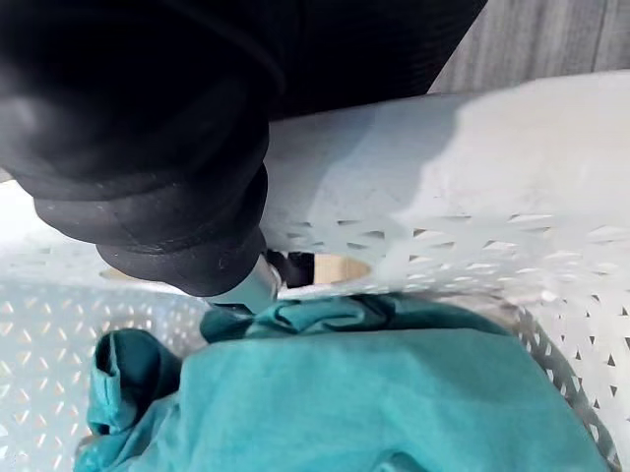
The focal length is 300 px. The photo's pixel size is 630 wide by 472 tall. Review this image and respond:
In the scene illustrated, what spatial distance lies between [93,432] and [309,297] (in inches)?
6.59

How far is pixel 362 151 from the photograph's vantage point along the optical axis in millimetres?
75

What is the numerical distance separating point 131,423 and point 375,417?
15.5cm

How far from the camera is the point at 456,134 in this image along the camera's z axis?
2.97 inches

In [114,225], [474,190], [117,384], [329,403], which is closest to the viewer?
[114,225]

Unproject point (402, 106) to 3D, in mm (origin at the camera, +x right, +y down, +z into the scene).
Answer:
(22, -33, 69)

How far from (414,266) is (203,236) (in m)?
0.100

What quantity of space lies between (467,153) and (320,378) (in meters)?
0.115

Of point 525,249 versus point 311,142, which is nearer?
point 311,142

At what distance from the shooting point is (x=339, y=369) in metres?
0.144

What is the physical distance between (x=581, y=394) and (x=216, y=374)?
0.186m

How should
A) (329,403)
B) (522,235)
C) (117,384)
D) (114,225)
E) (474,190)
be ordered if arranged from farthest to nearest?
(117,384)
(329,403)
(522,235)
(474,190)
(114,225)

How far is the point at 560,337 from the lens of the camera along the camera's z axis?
0.162 meters

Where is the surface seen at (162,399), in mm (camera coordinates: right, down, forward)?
(-91, 96, 188)

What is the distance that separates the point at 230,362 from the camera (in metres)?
0.162

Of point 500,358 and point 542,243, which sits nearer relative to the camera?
point 542,243

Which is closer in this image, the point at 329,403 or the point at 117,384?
the point at 329,403

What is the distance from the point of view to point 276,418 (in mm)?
142

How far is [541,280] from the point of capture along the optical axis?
0.485 feet

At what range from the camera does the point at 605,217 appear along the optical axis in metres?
0.095

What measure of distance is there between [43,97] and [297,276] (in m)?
0.120

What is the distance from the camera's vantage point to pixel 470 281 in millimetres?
156

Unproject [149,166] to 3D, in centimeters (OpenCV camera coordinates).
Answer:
(-2.7, -1.4, 5.0)
